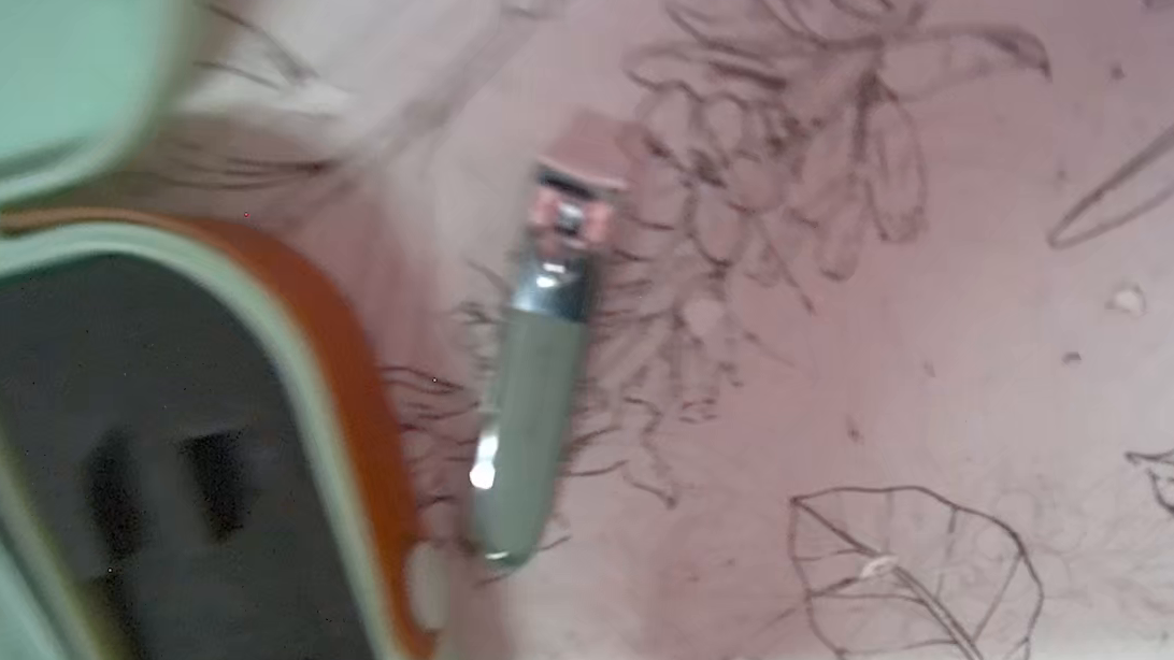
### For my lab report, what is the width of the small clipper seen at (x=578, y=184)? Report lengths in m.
0.011 metres.

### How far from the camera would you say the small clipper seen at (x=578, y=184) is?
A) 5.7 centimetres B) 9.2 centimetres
B) 9.2 centimetres

